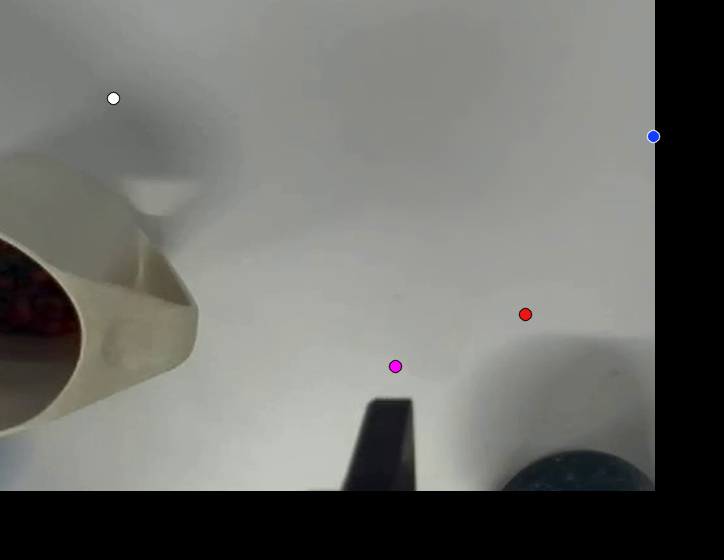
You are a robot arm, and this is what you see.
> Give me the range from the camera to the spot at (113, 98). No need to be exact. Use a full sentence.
Measured from the camera, the spot at (113, 98) is 41 cm away.
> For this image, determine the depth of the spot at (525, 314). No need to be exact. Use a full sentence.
The distance from the camera to the spot at (525, 314) is 44 cm.
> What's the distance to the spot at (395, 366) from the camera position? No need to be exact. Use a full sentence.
The depth of the spot at (395, 366) is 45 cm.
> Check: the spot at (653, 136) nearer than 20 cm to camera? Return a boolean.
false
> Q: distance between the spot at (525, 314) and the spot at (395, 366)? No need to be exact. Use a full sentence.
The spot at (525, 314) and the spot at (395, 366) sit about 7 cm from each other.
